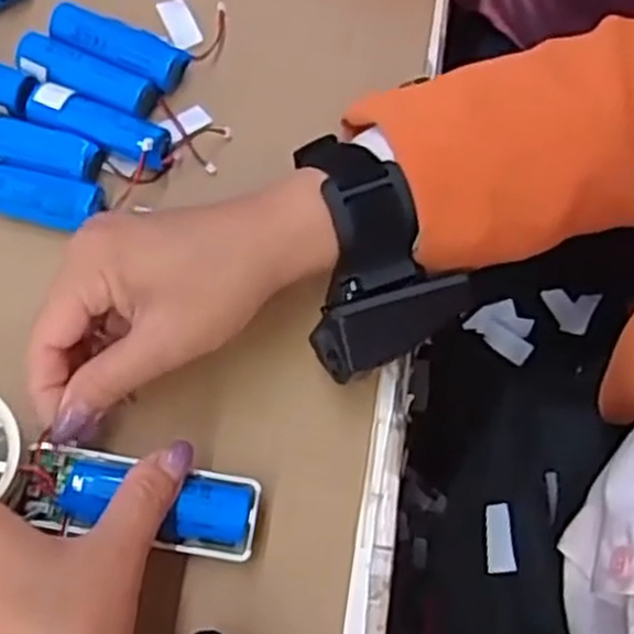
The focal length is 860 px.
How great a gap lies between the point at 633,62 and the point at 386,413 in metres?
0.184

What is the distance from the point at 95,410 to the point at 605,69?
0.847 ft

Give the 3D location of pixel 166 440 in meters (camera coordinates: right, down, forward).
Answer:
(-0.066, 0.054, 0.371)

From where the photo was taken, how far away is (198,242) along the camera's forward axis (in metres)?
0.328

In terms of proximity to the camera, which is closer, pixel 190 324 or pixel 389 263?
pixel 190 324

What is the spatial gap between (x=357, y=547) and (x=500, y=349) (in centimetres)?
23.5

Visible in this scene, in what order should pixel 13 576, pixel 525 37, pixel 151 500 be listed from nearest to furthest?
pixel 13 576 < pixel 151 500 < pixel 525 37

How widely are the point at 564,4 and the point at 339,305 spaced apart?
0.347 metres

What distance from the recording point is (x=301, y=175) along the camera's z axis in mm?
356

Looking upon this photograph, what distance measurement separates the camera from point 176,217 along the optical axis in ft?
1.101

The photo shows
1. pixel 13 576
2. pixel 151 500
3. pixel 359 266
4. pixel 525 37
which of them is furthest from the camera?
pixel 525 37

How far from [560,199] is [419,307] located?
74 mm

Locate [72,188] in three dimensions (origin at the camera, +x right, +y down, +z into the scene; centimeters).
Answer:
(-11.7, -6.1, 40.2)

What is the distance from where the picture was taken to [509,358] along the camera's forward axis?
0.554m

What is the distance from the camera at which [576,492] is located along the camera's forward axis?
1.391ft

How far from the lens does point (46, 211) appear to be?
40.1 centimetres

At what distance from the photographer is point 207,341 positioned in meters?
0.332

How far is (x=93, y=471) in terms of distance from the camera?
13.46 inches

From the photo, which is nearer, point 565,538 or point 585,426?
point 565,538

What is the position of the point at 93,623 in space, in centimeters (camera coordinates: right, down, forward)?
(-7.1, 9.6, 26.6)

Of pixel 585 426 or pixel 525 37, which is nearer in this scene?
pixel 585 426

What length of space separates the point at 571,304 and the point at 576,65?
216 millimetres

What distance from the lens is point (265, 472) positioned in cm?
37.2
